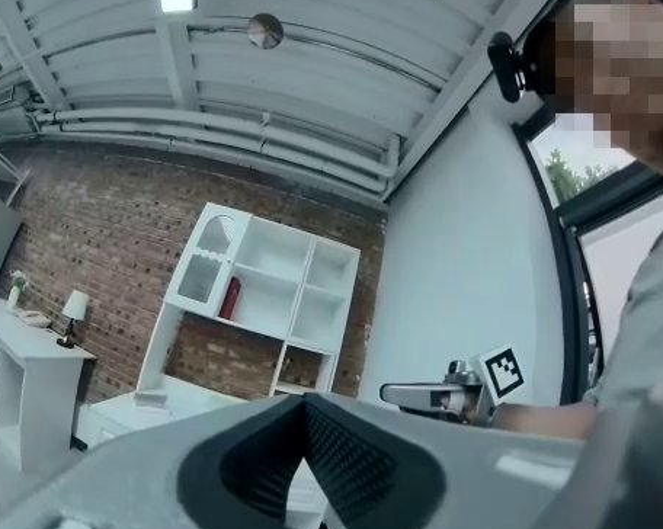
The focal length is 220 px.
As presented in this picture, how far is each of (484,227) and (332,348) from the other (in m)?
0.966

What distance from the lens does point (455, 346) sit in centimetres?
83.9

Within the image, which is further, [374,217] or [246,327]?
[374,217]

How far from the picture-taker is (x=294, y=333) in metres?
1.325

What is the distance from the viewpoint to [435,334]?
38.47 inches

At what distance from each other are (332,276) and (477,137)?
1265 millimetres

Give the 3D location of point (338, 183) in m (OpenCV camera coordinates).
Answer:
(0.060, -0.660, 1.766)

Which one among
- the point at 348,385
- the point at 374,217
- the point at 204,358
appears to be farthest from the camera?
the point at 374,217

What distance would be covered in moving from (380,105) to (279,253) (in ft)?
4.424

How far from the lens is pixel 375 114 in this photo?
156.1 centimetres

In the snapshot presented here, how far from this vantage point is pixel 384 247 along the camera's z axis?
187.2 cm

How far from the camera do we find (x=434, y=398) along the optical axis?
8.93 inches

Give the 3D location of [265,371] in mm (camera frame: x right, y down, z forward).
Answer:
(-422, 693, 1268)

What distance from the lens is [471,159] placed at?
1103mm

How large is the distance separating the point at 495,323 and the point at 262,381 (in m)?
1.300

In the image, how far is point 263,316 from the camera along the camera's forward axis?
132.0 cm

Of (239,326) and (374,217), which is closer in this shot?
(239,326)

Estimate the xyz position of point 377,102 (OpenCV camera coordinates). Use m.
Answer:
(0.364, -1.218, 1.478)

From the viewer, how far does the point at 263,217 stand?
164.6 cm

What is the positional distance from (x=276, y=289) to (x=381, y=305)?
2.487 feet

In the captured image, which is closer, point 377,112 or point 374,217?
point 377,112

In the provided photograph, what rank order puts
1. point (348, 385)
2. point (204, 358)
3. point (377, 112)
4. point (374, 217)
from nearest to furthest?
point (204, 358), point (348, 385), point (377, 112), point (374, 217)

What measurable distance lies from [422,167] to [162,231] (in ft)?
6.789
